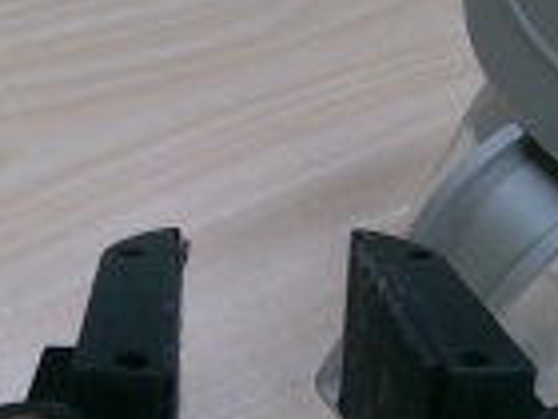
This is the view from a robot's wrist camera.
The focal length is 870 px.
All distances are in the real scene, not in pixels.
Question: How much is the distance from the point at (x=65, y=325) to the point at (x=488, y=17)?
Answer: A string stretched from the point at (x=65, y=325) to the point at (x=488, y=17) would measure 122 millimetres.

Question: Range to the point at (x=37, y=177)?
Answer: The point at (x=37, y=177) lies at roughly 242 millimetres from the camera.

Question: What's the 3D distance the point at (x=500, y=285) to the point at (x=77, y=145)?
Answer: Going straight from the point at (x=500, y=285) to the point at (x=77, y=145) covers 145 millimetres.

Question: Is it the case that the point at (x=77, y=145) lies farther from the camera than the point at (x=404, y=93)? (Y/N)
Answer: N

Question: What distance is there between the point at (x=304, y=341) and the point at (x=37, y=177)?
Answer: The distance from the point at (x=304, y=341) to the point at (x=37, y=177) is 88 millimetres.

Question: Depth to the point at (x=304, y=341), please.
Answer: The z-distance from the camera to the point at (x=304, y=341) is 228 millimetres.

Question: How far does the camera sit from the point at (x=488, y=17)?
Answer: From the lens, the point at (x=488, y=17) is about 150 millimetres away.

